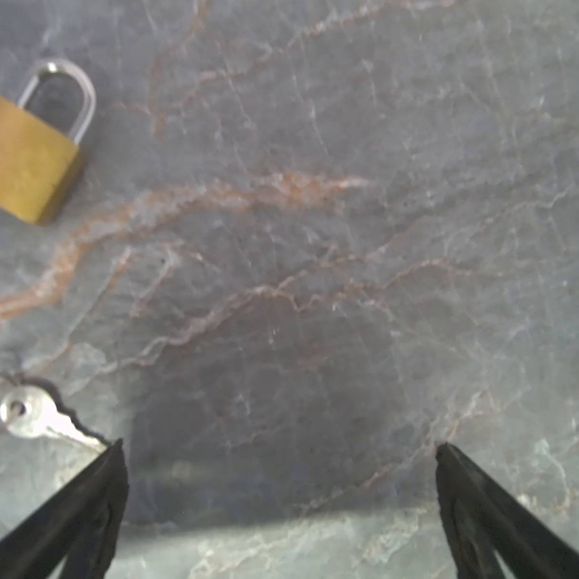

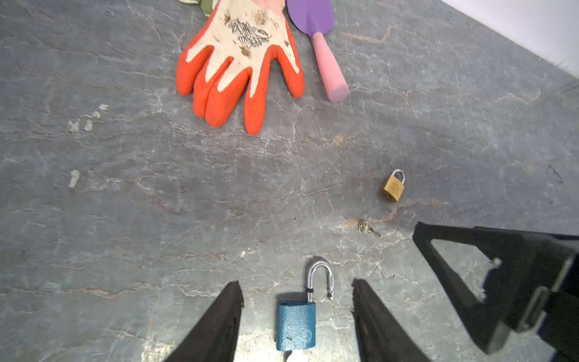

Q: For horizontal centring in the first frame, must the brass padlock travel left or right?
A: Right.
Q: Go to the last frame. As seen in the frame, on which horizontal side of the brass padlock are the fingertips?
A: Left.
